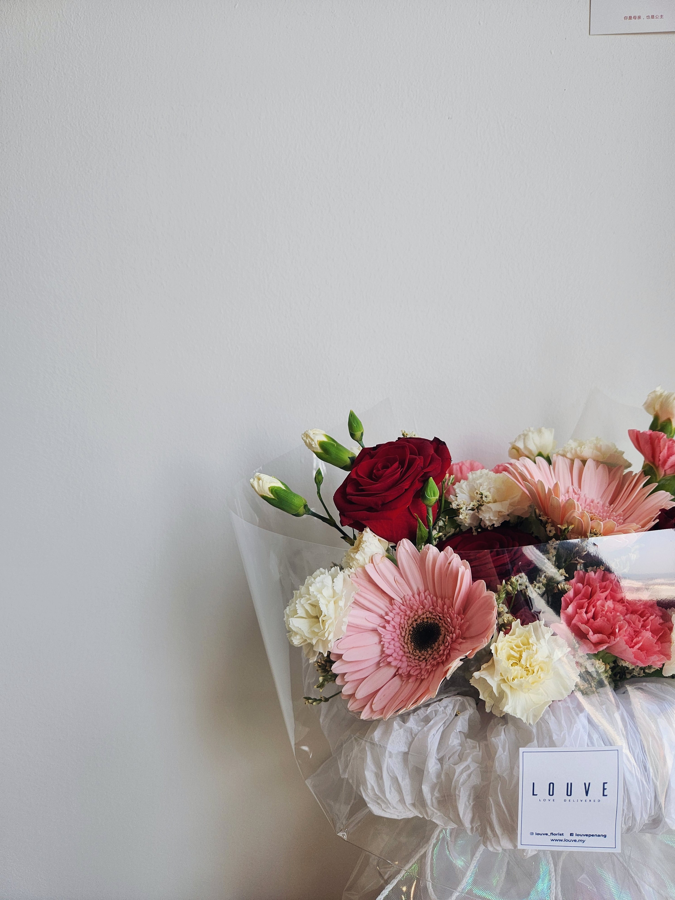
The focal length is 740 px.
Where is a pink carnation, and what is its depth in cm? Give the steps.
Location: (594, 609)
Endpoints: (593, 572), (595, 653)
Apparent size = sqrt((595 - 593)**2 + (653 - 572)**2) = 81 px
Real size ~ 4.6 cm
Depth = focal length * real size / apparent size = 740 * 4.6 / 81 = 42.0 cm
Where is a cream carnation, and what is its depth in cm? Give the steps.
Location: (526, 672)
Endpoints: (486, 708), (562, 639)
Apparent size = sqrt((562 - 486)**2 + (708 - 639)**2) = 103 px
Real size ~ 5.6 cm
Depth = focal length * real size / apparent size = 740 * 5.6 / 103 = 40.2 cm
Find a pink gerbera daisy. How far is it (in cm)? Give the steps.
Location: (410, 628)
Endpoints: (350, 707), (462, 560)
Apparent size = sqrt((462 - 350)**2 + (707 - 560)**2) = 185 px
Real size ~ 10.9 cm
Depth = focal length * real size / apparent size = 740 * 10.9 / 185 = 43.6 cm
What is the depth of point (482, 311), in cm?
61.1
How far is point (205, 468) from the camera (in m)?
0.625
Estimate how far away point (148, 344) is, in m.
0.616
